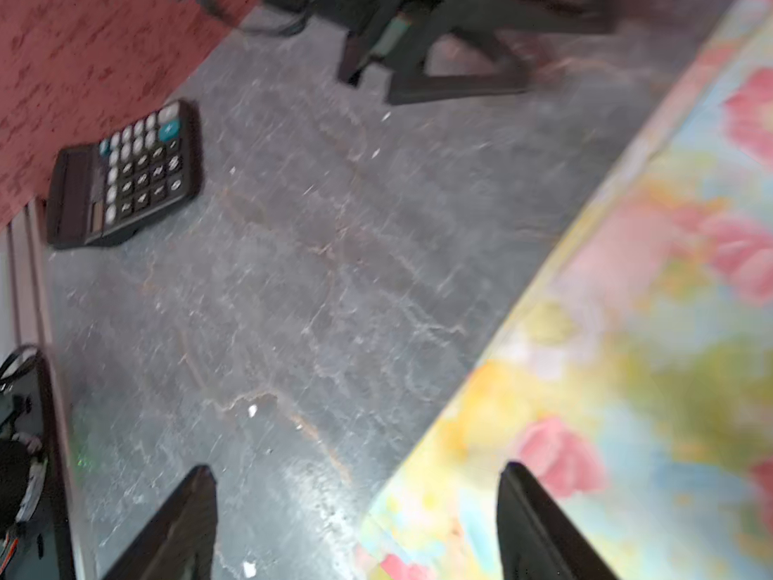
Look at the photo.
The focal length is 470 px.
Tell me the gap between the fingertips and the black calculator near (x=127, y=174). Report lengths in centimetres. Leave out the unit.
41.7
